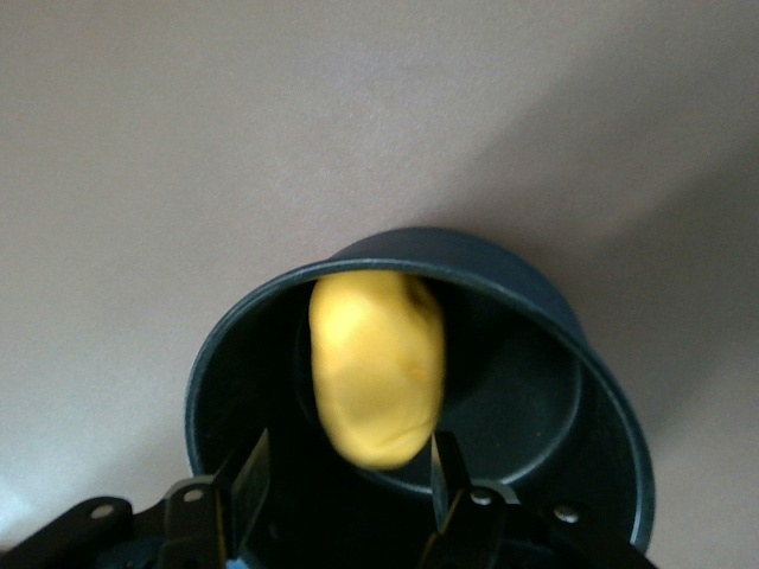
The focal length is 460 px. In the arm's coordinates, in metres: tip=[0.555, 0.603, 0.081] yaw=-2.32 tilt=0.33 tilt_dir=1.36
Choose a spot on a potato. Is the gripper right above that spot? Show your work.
Potato: pixel (377, 366)
Going straight down, the gripper lands at: (362, 434)
Offset right in the image ≈ 0.006 m
Offset up in the image ≈ 0.029 m
Image right, in the arm's axes = (cos(yaw), sin(yaw)) = (cos(-2.32), sin(-2.32)) = (-0.681, -0.732)
Image up, in the arm's axes = (-sin(yaw), cos(yaw)) = (0.732, -0.681)
Move = offset right × image right + offset up × image up = 0.006 × (-0.681, -0.732) + 0.029 × (0.732, -0.681) = (0.017, -0.024) m
Target = tip + move = (0.555, 0.603) + (0.017, -0.024) = (0.572, 0.579) m
Distance to move = √(0.017² + (-0.024)²) = 0.029 m
Lined up (within 0.02 m)? 0.029 ≥ 0.02, so no
